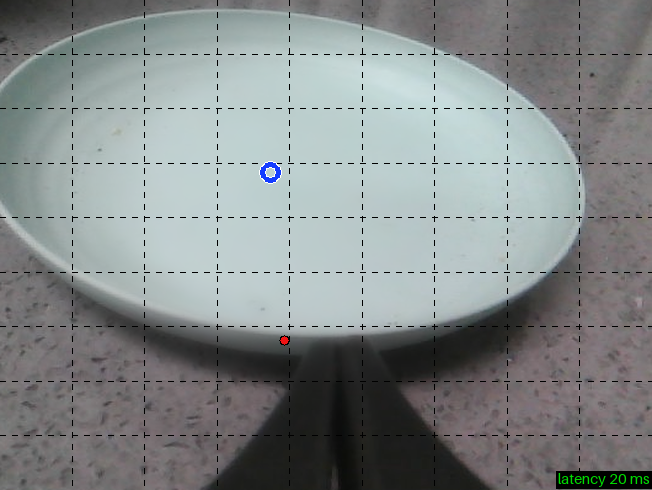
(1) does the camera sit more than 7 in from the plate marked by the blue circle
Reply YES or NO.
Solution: YES.
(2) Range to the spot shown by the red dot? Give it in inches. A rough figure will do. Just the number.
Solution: 6
